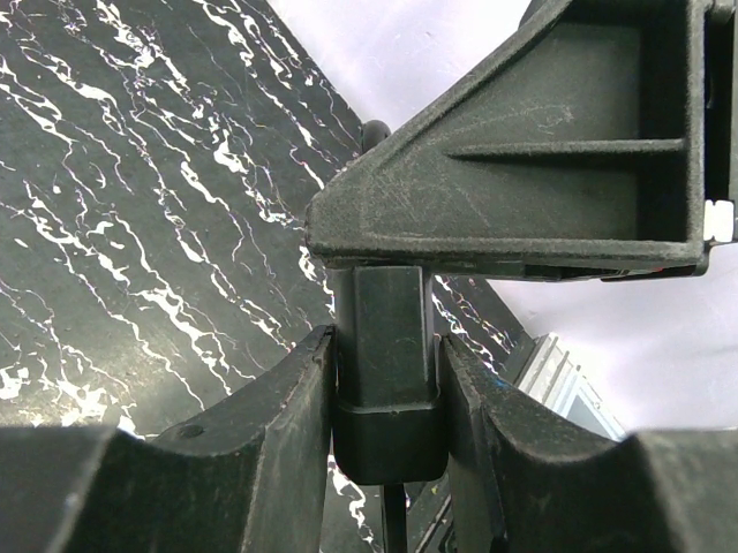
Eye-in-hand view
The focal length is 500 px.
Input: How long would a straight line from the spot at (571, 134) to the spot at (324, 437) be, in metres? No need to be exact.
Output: Roughly 0.09 metres in a straight line.
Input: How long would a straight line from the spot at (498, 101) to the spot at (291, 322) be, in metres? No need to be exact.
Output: Roughly 0.43 metres in a straight line.
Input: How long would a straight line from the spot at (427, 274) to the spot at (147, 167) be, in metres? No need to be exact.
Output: Roughly 0.46 metres in a straight line.
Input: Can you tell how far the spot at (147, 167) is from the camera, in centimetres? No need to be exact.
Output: I'd estimate 50 centimetres.
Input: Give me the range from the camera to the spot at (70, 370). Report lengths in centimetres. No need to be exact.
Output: Looks like 39 centimetres.
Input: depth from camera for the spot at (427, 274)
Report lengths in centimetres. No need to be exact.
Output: 12 centimetres.
